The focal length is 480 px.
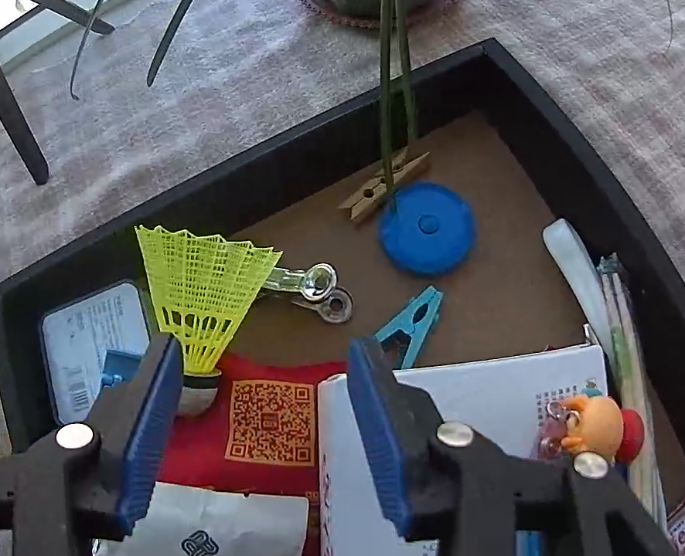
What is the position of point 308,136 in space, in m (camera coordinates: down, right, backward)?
(-0.067, -0.015, -0.219)

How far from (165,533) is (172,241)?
0.121m

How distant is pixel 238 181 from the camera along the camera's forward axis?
222 millimetres

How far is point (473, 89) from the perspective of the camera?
0.809ft

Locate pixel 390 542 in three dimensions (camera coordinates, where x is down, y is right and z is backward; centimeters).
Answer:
(9.2, 2.0, -14.7)

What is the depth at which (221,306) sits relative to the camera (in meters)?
0.194

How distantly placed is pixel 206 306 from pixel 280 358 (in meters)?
0.054

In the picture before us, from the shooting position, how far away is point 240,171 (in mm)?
218

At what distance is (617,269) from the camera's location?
20.3cm

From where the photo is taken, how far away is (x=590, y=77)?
272 mm

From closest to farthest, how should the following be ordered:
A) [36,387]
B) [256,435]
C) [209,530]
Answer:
[209,530], [256,435], [36,387]

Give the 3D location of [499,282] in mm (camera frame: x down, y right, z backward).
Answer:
(4, 80, -233)

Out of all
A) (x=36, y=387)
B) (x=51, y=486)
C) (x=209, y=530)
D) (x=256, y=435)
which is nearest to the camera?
(x=51, y=486)

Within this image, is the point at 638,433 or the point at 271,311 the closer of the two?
the point at 638,433

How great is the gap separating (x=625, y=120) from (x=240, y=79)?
26.1 cm

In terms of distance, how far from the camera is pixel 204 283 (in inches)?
7.67

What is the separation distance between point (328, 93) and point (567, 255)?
0.171 metres

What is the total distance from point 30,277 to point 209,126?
0.145 metres

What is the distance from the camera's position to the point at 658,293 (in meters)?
0.186

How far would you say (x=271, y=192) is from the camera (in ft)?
0.782

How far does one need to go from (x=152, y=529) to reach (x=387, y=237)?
168 millimetres

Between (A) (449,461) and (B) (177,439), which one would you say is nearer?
(A) (449,461)

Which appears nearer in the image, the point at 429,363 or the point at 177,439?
the point at 177,439
